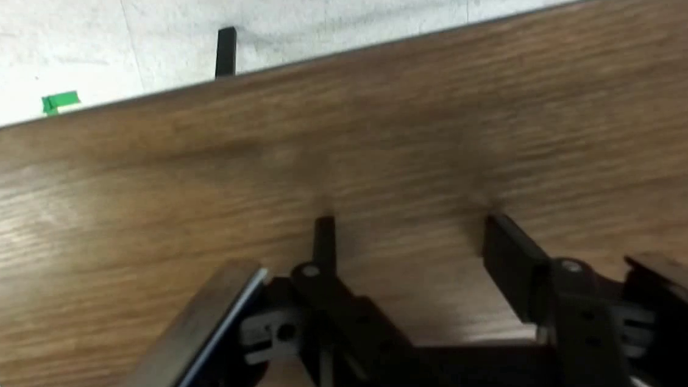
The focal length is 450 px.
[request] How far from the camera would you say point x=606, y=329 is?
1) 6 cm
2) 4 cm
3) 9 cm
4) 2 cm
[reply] 3
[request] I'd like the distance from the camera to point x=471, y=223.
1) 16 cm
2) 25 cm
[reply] 1
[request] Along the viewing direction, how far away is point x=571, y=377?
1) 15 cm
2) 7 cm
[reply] 2
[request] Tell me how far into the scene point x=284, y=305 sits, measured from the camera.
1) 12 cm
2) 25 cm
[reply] 1
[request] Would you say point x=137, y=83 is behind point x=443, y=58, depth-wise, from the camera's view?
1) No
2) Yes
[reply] 2
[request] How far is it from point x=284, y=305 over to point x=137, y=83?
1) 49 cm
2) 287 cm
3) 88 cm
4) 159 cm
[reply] 3
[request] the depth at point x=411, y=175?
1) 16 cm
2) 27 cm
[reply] 1
